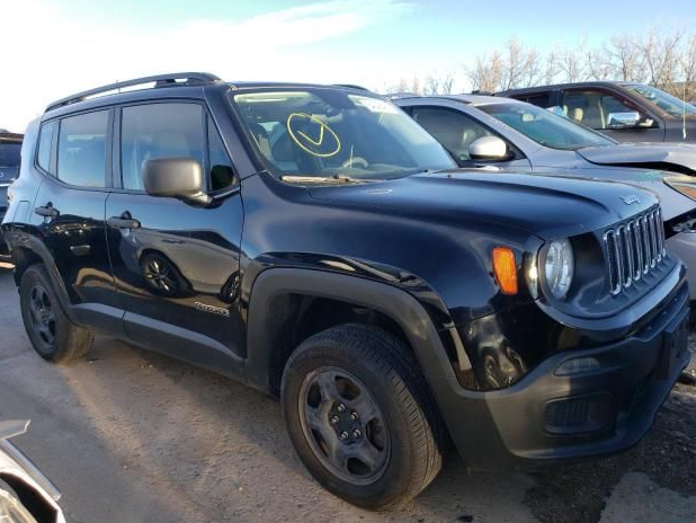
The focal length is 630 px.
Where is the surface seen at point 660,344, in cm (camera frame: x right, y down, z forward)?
(122, 32, 246)

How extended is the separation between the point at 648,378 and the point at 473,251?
89 centimetres

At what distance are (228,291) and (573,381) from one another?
161 cm

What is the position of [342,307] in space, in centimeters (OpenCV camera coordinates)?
(-2, 20, 278)

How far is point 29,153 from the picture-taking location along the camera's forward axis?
15.7ft

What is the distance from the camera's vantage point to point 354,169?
10.8 feet

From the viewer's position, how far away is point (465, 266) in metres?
2.26

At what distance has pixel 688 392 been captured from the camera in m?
3.67

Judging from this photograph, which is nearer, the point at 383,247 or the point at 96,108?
the point at 383,247

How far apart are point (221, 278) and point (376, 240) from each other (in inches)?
37.0

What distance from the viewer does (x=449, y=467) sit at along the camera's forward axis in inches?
122

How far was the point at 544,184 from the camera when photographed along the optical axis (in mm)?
2848

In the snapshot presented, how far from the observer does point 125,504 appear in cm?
291

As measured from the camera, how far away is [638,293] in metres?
2.56

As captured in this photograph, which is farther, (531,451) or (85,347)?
(85,347)

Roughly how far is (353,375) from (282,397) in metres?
0.49

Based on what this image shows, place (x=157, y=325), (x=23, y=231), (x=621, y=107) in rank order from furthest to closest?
(x=621, y=107) → (x=23, y=231) → (x=157, y=325)

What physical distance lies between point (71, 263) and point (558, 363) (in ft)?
10.6

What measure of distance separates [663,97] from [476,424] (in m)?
6.92

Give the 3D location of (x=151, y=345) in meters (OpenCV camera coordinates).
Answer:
(-1.16, 0.49, 3.71)

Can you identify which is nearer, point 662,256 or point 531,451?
point 531,451

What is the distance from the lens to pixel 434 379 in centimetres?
234

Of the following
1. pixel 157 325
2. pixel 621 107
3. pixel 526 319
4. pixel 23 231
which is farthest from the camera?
pixel 621 107
